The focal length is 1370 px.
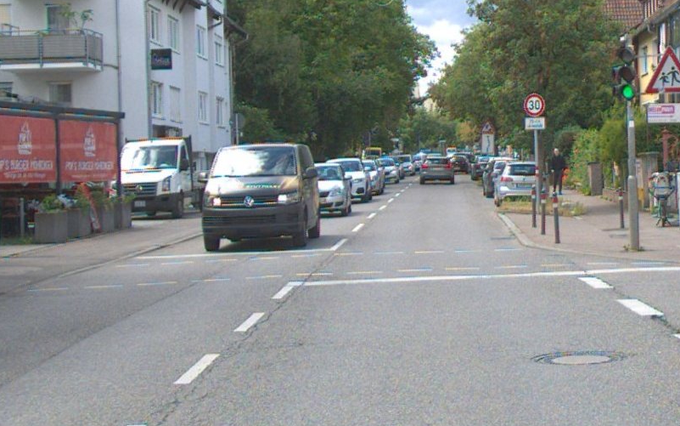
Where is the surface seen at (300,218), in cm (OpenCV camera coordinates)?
(-71, 8, 2594)

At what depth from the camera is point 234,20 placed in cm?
7227

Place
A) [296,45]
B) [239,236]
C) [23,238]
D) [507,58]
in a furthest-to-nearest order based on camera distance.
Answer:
[296,45]
[507,58]
[23,238]
[239,236]

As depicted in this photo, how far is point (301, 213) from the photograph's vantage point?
25.8 m

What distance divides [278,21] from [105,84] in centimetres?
2271

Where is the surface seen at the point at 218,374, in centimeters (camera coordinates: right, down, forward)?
(-90, 116, 1065)

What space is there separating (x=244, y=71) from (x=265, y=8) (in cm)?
337

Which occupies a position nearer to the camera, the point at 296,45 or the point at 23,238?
the point at 23,238

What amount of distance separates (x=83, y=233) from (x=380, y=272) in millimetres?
12799

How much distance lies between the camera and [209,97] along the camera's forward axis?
59348mm

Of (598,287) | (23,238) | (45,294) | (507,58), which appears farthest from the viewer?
(507,58)

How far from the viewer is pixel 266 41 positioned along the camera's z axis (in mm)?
72838

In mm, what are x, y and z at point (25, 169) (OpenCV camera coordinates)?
(-6699, -901, 30642)

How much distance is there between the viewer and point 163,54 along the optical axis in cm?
5274

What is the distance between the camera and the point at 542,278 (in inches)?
711

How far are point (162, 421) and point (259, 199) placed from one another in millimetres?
16976

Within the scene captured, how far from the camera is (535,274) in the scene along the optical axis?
18.8 meters

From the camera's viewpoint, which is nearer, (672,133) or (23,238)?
(23,238)

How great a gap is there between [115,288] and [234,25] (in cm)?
5430

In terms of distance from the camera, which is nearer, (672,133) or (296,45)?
(672,133)

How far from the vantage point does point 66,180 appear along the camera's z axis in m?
32.7

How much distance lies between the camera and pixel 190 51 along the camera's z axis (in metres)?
57.1

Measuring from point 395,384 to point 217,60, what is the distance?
52.7m
